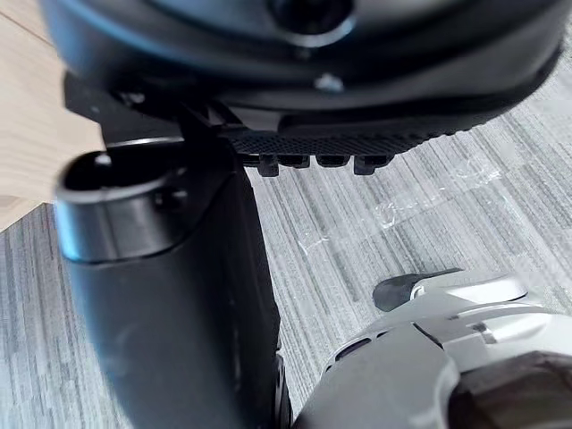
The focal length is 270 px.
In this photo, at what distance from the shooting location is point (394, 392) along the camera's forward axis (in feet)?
0.199

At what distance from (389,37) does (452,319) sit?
0.076m

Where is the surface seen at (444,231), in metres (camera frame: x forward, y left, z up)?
(0.566, -0.320, -0.024)

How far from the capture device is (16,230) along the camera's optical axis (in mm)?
969

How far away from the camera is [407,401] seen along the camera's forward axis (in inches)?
2.25

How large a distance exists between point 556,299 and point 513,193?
21.2 cm

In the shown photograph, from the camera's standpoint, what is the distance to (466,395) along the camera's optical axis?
0.049 metres

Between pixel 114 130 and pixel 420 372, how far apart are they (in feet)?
0.270

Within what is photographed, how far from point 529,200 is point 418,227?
211 mm

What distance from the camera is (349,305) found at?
1.971 feet

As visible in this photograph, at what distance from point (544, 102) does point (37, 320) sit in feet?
4.971

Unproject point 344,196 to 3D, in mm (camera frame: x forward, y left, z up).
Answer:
(642, -125, 56)

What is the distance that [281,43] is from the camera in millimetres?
39

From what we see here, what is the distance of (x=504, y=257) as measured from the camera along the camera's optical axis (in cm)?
52.8

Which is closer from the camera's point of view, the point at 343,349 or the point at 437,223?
the point at 343,349

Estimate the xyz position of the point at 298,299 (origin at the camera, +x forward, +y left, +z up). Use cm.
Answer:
(63.6, -1.4, -18.9)

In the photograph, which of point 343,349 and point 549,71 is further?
point 343,349

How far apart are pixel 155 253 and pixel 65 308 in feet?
3.568

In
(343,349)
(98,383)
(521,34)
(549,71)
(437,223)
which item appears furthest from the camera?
(98,383)

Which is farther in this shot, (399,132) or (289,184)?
(289,184)

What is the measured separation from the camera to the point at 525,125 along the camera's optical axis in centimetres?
55.3

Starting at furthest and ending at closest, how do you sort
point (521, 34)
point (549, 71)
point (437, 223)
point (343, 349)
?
point (437, 223)
point (343, 349)
point (549, 71)
point (521, 34)

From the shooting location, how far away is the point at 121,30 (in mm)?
38
